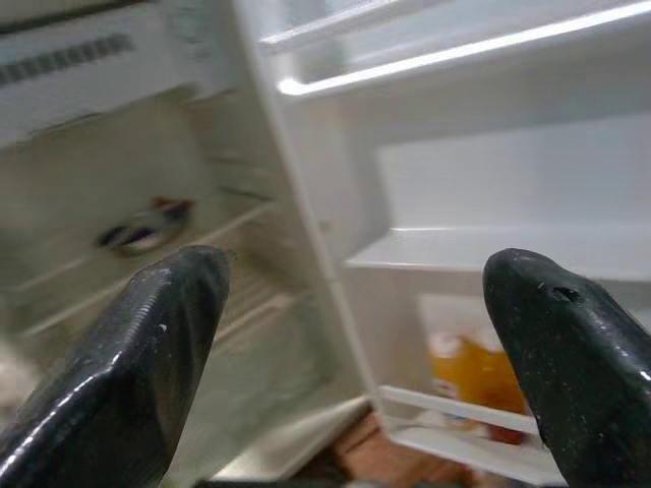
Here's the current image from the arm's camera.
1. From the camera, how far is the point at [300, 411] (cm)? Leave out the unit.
80
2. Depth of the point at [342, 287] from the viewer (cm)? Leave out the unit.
51
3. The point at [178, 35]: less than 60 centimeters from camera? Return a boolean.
true
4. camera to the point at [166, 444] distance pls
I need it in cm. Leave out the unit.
7
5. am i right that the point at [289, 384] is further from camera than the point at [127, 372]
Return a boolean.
true
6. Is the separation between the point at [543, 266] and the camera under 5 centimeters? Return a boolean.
false
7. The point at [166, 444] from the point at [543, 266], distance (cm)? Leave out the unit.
8
